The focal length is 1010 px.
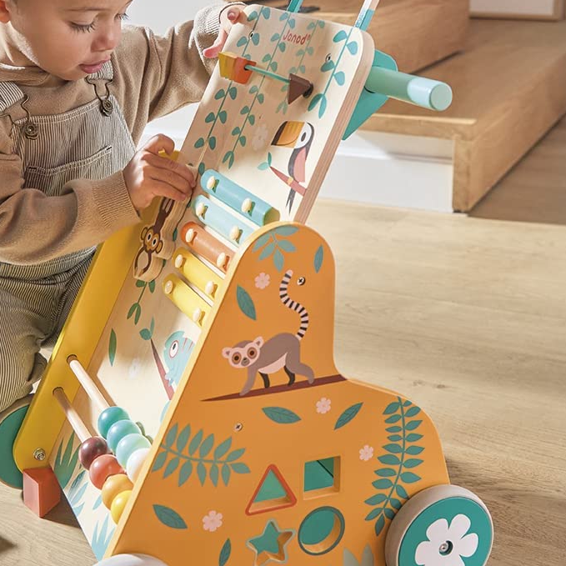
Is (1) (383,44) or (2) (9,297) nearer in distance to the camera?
(2) (9,297)

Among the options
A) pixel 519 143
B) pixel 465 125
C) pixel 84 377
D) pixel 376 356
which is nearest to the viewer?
pixel 84 377

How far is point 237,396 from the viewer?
2.65 feet

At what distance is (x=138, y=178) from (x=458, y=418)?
518 millimetres

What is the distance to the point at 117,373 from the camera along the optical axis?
100 centimetres

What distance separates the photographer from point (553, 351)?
55.6 inches

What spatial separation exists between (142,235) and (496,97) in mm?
1341

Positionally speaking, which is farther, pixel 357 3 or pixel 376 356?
pixel 357 3

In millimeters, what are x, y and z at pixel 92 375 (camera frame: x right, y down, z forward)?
(-201, 98, 1053)

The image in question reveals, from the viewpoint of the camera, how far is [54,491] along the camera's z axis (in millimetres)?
1046

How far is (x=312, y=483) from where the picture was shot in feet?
3.20

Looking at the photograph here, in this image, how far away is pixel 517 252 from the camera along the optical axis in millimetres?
1794

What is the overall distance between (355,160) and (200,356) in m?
1.33

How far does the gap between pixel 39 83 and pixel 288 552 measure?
541 millimetres

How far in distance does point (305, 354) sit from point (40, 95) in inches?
17.1

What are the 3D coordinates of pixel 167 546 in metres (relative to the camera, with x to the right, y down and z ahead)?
(-0.09, 0.21, 0.81)

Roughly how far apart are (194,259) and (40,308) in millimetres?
317

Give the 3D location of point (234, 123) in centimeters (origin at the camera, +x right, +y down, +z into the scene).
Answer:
(-5, -15, 96)

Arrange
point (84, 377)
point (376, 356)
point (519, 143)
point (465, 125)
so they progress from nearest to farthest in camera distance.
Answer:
point (84, 377), point (376, 356), point (465, 125), point (519, 143)

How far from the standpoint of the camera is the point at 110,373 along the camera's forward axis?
3.33 feet

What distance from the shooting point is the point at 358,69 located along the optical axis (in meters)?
0.82

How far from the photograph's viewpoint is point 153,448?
0.79 m
